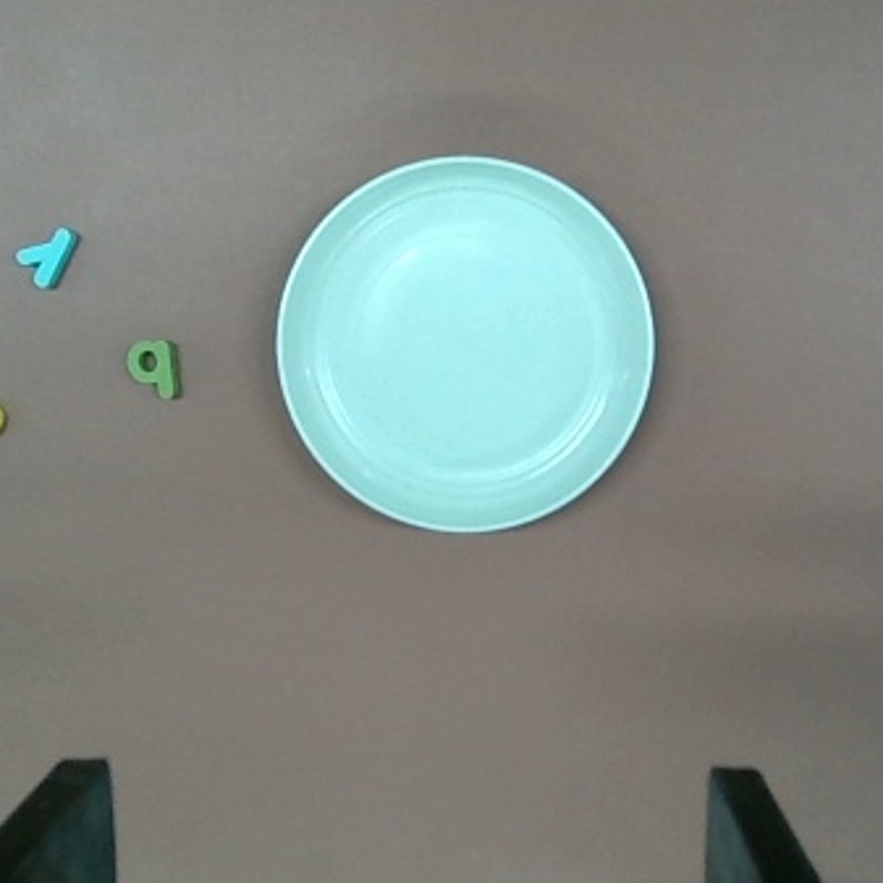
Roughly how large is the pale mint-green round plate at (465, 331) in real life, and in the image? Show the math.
Actual size ≈ 20.0 cm
Opposite edges: (279, 344), (653, 344)
Size in the image = 653 - 279 = 374 px
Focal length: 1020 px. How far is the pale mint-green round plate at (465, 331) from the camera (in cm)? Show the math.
Distance from the camera = focal length * actual size / size in the image = 1020 * 20.0 / 374 = 54.5 cm
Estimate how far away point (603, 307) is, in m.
0.55
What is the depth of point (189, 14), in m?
0.54
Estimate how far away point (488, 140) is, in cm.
54.6
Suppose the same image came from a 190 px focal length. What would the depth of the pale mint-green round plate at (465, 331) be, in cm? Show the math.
Distance from the camera = focal length * actual size / size in the image = 190 * 20.0 / 374 = 10.2 cm
